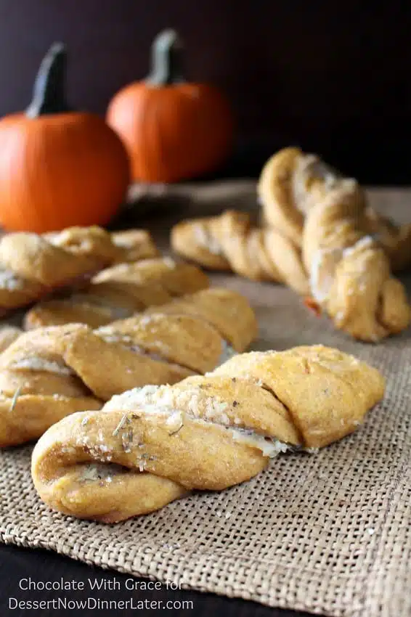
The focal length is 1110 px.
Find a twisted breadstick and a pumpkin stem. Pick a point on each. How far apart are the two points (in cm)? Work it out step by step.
Twisted breadstick: pixel (200, 432), depth ≈ 44.7 cm
Pumpkin stem: pixel (50, 84), depth ≈ 65.5 cm
Difference in the image plane ≈ 20.3 cm
Depth difference = 65.5 − 44.7 = 20.8 cm
Distance = √(difference in the image plane² + depth difference²) = √(20.3² + 20.8²) = 29.1 cm
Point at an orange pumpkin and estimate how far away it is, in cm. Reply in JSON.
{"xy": [171, 120], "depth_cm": 73.6}
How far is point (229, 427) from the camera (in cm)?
45.4
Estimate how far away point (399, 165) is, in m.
0.780
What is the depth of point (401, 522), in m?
0.437
